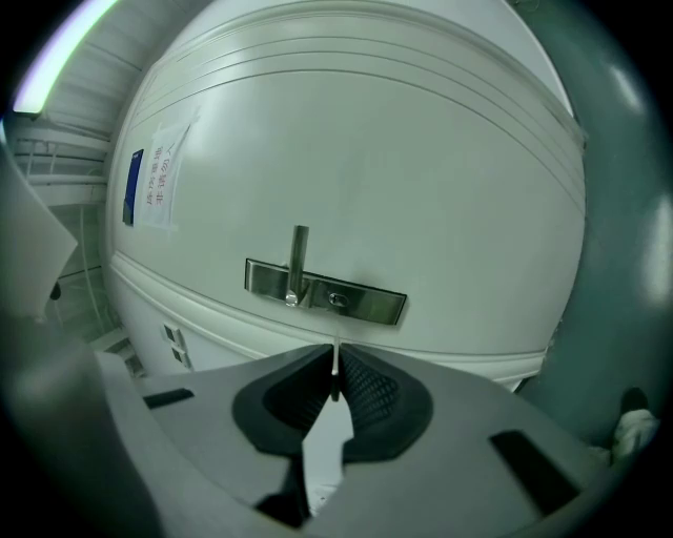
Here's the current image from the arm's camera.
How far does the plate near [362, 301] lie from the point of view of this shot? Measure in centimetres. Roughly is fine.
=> 29 centimetres
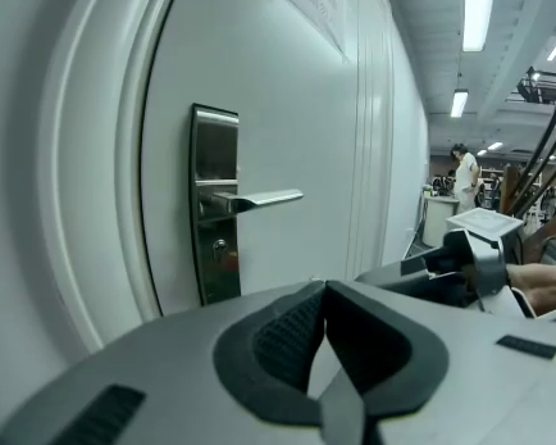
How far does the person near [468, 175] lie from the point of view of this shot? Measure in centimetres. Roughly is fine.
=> 172 centimetres
